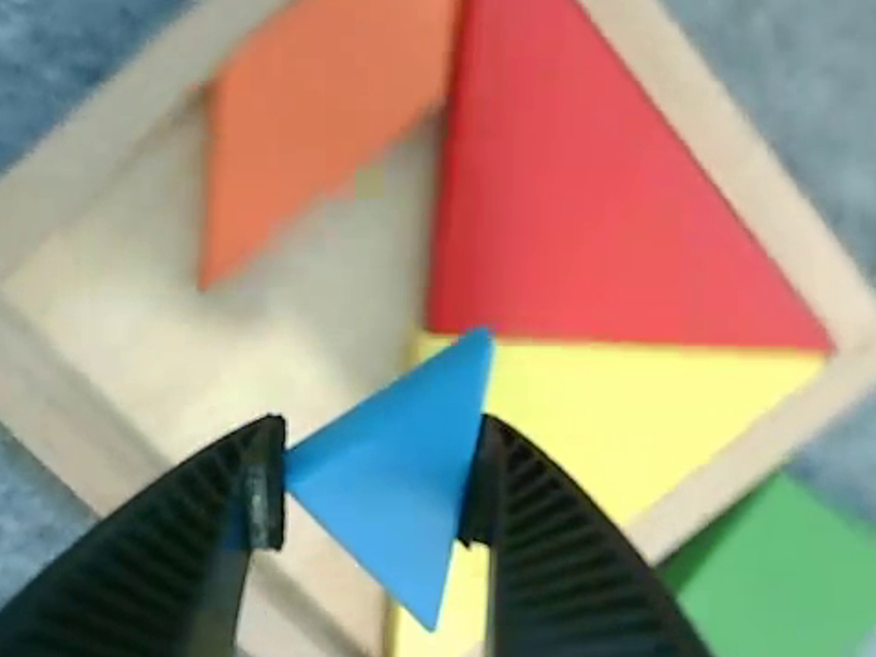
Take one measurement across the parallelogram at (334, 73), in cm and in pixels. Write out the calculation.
Real size: about 2.5 cm
Endpoints: (280, 10), (391, 140)
Size in the image = sqrt((391 - 280)^2 + (140 - 10)^2) = 171 px
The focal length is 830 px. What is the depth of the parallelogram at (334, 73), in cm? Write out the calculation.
Distance from the camera = focal length * real size / size in the image = 830 * 2.5 / 171 = 12.1 cm
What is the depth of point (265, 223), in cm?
12.9
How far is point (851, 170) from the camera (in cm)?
14.4
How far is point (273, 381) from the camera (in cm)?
14.2
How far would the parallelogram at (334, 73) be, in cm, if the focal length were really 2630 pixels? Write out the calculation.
Distance from the camera = focal length * real size / size in the image = 2630 * 2.5 / 171 = 38.5 cm
